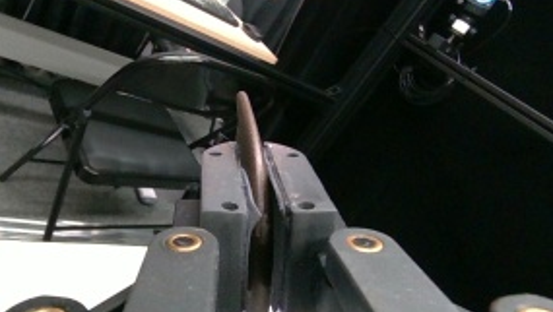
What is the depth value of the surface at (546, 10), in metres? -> 1.16
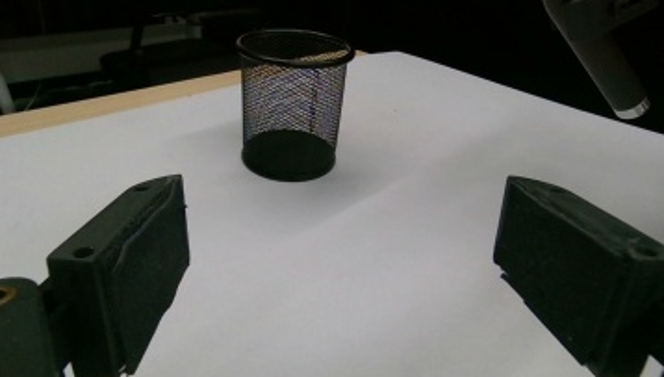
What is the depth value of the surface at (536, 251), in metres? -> 0.09
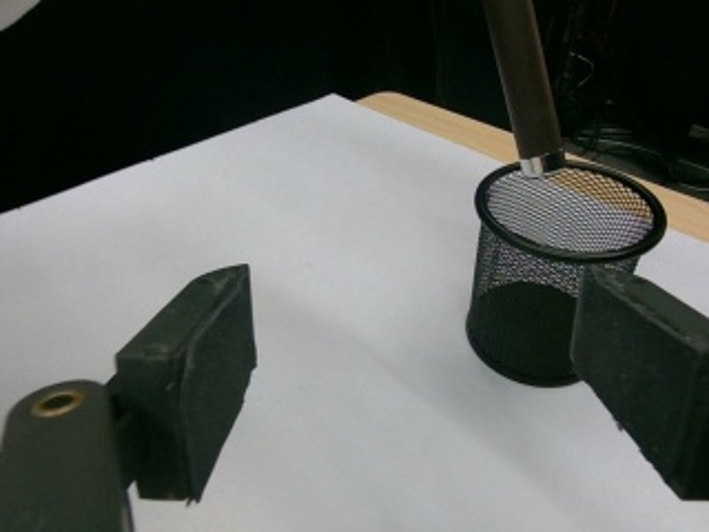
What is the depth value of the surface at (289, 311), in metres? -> 0.33
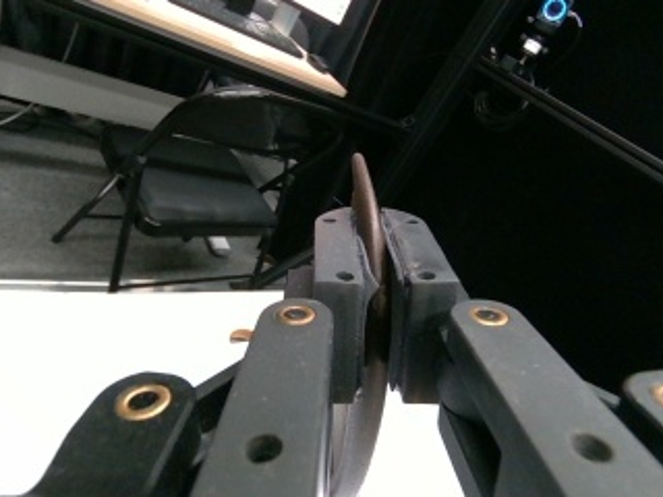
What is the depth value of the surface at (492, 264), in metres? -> 1.29
